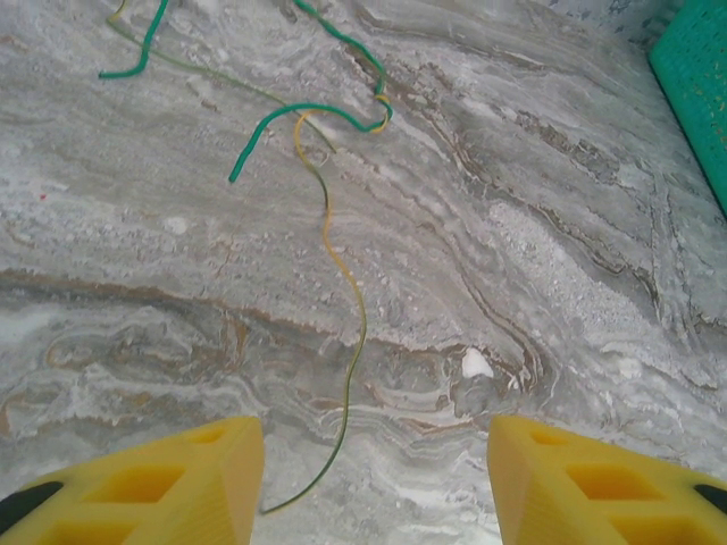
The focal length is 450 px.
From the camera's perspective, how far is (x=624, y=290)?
344mm

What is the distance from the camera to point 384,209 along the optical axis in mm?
279

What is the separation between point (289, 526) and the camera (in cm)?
18.5

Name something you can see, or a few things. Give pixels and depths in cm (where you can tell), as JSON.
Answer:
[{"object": "long yellow-green cable", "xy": [353, 283]}, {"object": "green cable", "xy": [327, 109]}, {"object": "teal basket", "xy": [699, 80], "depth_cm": 48.1}]

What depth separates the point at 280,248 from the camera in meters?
0.238

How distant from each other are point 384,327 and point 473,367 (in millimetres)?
59

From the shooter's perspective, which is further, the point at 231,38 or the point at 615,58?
the point at 615,58

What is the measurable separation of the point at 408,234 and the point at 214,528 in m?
0.225

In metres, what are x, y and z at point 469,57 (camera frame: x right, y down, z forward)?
(0.089, -0.192, 0.393)

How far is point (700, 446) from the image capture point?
0.306 meters

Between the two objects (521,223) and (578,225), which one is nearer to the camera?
(521,223)

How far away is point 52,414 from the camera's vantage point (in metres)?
0.168

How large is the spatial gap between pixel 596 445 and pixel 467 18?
44.1cm

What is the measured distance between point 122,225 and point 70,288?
0.122 ft

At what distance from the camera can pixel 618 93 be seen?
485 mm

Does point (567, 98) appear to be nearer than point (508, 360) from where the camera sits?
No

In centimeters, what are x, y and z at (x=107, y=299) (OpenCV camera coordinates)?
(-11.4, 1.1, 19.3)

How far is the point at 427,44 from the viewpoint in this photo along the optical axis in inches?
14.72
